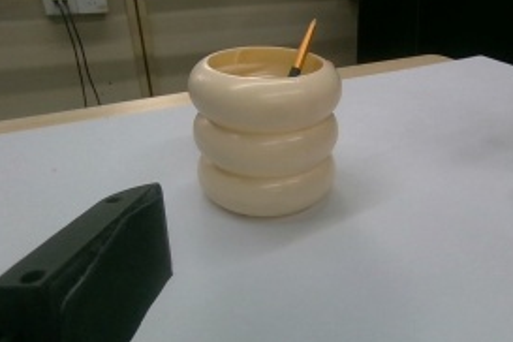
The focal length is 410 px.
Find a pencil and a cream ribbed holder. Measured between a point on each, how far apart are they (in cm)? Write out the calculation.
Pencil: at (301, 53), depth ≈ 29.3 cm
Cream ribbed holder: at (265, 128), depth ≈ 24.9 cm
Difference across the image ≈ 6.2 cm
Depth difference = 29.3 - 24.9 = 4.4 cm
Distance = √(difference across the image² + depth difference²) = √(6.2² + 4.4²) = 7.6 cm
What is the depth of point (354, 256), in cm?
25.5
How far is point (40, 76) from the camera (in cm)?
125.3
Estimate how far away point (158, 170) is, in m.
0.33
